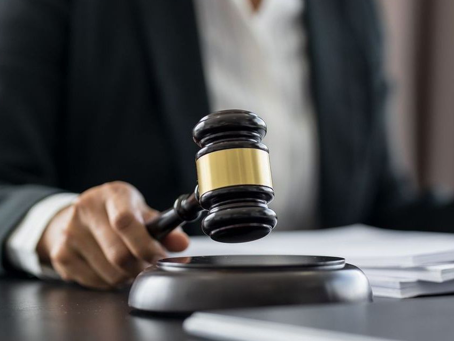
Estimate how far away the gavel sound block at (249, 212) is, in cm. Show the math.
Edges: (130, 288), (371, 288)
Real size ≈ 13.9 cm
Size in the image = 371 − 130 = 241 px
Focal length ≈ 700 px
Depth = focal length × real size ÷ size in the image = 700 × 13.9 ÷ 241 = 40.4 cm
